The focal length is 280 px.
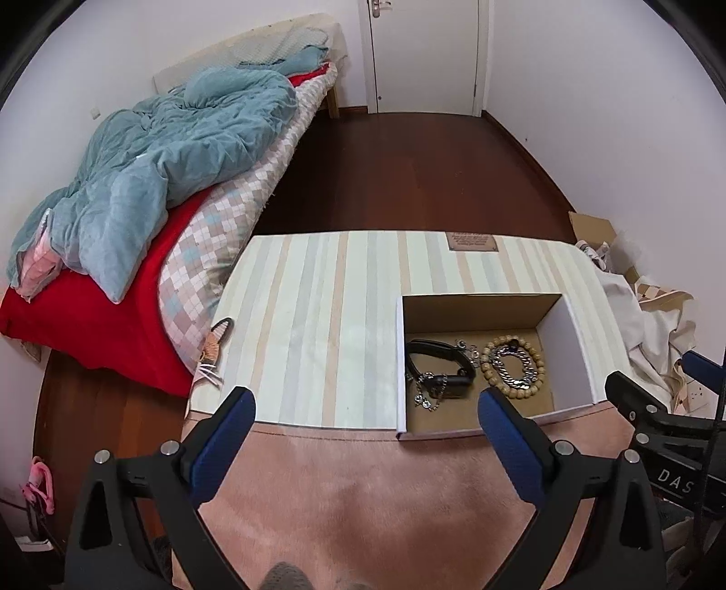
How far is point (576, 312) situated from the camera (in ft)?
0.984

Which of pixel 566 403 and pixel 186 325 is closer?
pixel 566 403

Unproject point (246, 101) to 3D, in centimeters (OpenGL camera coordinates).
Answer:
(-37.9, 65.9, -64.8)

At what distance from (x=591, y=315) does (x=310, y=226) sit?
101.6 cm

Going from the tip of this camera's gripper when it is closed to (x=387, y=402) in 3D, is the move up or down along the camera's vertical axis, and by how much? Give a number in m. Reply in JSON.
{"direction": "down", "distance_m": 0.060}

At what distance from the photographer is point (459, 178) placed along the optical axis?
1.237 metres

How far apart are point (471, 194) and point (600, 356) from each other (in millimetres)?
1094

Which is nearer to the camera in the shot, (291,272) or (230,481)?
(230,481)

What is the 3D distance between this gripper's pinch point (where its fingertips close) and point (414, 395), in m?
0.153

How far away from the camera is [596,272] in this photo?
1.091 ft

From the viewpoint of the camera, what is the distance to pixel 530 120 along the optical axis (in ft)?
3.776

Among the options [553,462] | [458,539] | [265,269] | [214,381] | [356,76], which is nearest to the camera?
[553,462]

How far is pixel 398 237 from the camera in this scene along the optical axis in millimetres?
388

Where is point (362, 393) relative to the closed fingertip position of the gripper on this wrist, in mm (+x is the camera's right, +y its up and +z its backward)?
(-3, -53, -143)

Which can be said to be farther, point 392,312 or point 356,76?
point 356,76

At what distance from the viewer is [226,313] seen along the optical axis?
34.0cm

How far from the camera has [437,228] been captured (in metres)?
1.037

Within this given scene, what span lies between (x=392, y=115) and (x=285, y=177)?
1123 millimetres

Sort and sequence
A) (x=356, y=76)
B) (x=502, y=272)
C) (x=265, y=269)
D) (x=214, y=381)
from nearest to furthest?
(x=214, y=381)
(x=502, y=272)
(x=265, y=269)
(x=356, y=76)

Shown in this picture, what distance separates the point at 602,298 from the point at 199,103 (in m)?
1.500

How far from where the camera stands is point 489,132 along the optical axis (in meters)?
1.615

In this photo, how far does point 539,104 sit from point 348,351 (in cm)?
167.7

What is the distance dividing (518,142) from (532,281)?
5.417 ft

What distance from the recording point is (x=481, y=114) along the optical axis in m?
1.769

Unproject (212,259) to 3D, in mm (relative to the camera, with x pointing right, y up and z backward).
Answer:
(-251, 79, -404)

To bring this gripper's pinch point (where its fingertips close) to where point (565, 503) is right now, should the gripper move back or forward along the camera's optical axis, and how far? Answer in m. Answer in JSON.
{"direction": "back", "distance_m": 0.089}

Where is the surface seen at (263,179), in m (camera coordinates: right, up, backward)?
(-0.230, 0.292, -0.555)
